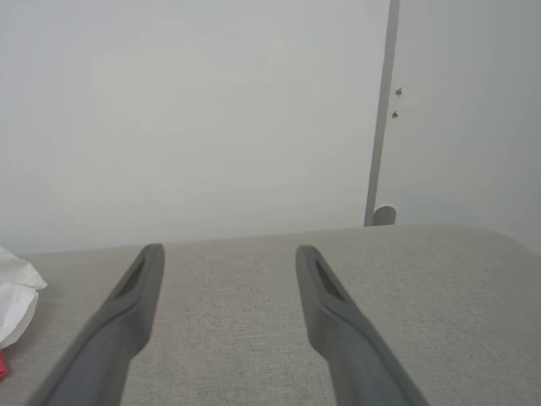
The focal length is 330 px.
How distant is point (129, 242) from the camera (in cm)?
61.3

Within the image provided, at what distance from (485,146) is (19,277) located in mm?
762

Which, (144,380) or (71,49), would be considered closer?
(144,380)

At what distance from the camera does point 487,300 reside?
34.0cm

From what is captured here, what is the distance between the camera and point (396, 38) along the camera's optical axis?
552 mm

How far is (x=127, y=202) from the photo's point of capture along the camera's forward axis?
572mm

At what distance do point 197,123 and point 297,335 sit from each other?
0.354m

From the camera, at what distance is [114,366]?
0.070 m

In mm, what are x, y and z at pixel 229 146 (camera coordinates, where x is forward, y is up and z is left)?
(543, 91, 67)

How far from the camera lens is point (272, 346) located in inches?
11.28

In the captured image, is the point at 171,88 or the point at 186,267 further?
the point at 171,88

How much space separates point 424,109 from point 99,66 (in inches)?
21.47

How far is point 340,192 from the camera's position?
0.603 metres

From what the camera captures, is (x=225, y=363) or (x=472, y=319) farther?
(x=472, y=319)

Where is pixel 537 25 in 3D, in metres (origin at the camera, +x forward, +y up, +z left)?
(0.575, 0.286, -0.429)

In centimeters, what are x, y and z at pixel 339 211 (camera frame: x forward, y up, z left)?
(62.3, -1.6, -12.1)

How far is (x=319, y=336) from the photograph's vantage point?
0.299ft

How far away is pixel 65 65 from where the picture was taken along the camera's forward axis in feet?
1.492

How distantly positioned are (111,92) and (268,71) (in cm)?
24.0

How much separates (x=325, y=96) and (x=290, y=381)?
40.2 centimetres

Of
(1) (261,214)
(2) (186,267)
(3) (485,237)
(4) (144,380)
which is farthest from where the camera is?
(1) (261,214)

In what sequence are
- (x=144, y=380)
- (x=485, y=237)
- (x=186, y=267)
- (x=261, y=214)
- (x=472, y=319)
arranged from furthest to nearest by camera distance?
(x=261, y=214)
(x=485, y=237)
(x=186, y=267)
(x=472, y=319)
(x=144, y=380)

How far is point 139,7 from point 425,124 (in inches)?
20.21
